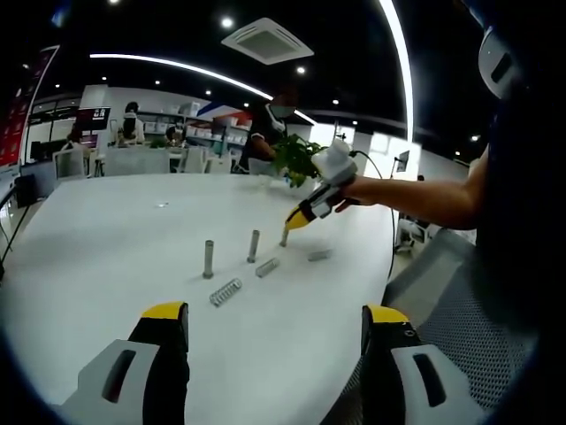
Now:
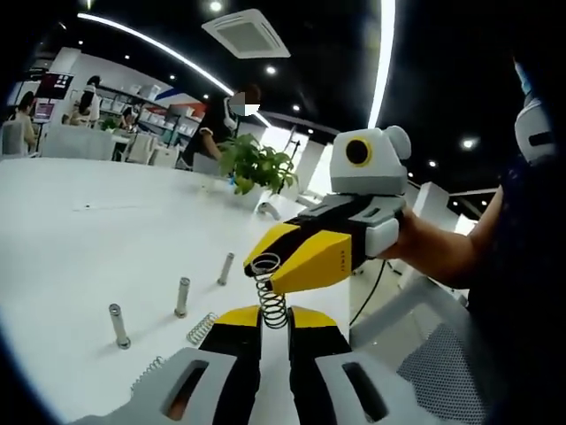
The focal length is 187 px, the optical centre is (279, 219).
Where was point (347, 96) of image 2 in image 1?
[380, 83]
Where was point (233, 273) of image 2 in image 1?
[289, 237]
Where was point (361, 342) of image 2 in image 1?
[396, 294]
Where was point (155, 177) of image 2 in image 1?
[216, 181]
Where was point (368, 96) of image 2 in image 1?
[399, 81]
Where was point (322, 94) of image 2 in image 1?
[356, 85]
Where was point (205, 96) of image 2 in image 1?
[246, 105]
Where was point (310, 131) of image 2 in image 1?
[355, 122]
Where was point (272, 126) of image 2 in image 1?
[317, 122]
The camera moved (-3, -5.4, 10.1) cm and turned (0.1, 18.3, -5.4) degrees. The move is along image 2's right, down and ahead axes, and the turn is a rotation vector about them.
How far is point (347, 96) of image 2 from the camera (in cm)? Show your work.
Same point in image 1: (380, 83)
Lens distortion: too large to triangulate
Depth by eye ≈ 279.1 cm
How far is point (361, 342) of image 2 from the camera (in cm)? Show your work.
Same point in image 1: (396, 294)
Lens distortion: too large to triangulate
Depth by eye ≈ 25.5 cm
